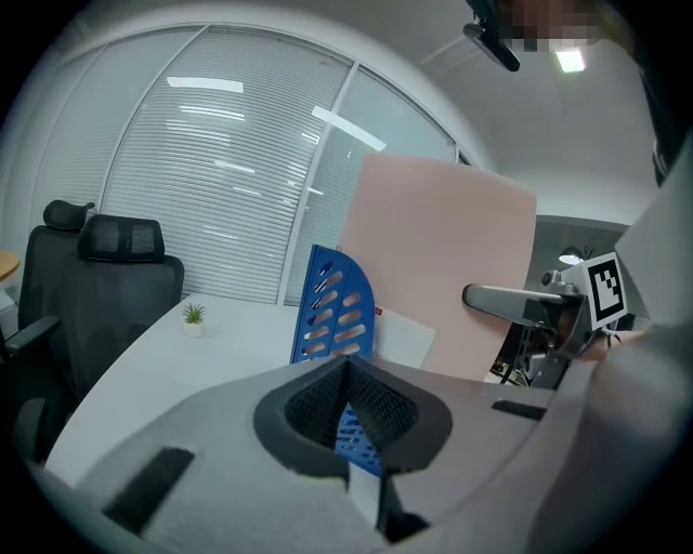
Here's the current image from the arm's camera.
Q1. Now determine: pixel <329, 154> or pixel <272, 133>, which is farther from the camera?
A1. Pixel <329, 154>.

Q2. Checking: how far is the holder at pixel <337, 308> from pixel <414, 129>, in mm?
A2. About 1676 mm.

Q3. How far from the camera would you say pixel <473, 345> is, in mm?
A3. 150 mm from the camera.

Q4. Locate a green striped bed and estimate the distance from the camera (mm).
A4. I'd need a view that shows the green striped bed, and this one doesn't.

